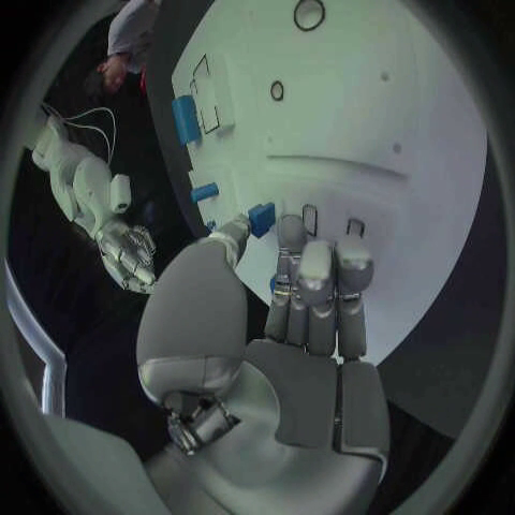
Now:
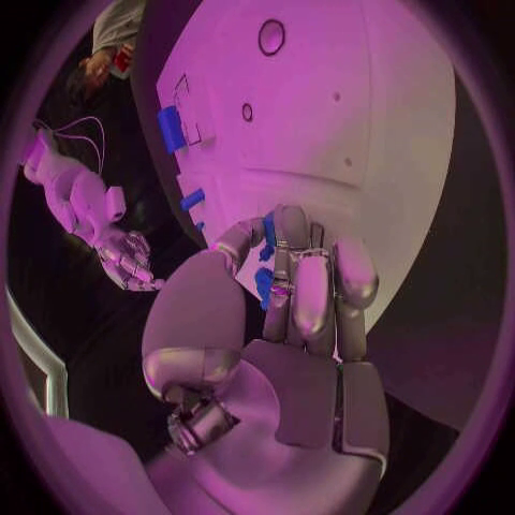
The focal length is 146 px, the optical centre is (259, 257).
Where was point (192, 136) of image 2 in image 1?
[209, 123]
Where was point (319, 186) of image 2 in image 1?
[360, 174]
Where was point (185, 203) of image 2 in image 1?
[194, 195]
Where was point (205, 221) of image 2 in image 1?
[216, 220]
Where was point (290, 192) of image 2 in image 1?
[324, 182]
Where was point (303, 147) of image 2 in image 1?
[343, 129]
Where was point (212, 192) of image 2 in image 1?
[227, 186]
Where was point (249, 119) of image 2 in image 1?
[279, 99]
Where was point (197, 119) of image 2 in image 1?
[217, 102]
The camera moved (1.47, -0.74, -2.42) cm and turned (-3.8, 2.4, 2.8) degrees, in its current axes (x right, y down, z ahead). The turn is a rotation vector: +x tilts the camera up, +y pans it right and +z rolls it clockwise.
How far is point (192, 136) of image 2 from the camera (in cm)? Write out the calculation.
Same point in image 1: (209, 123)
Lens distortion: too large to triangulate
Depth by eye ~ 13.8 cm
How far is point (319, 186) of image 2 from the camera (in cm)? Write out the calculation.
Same point in image 1: (360, 174)
Lens distortion: too large to triangulate
Depth by eye ~ 9.6 cm
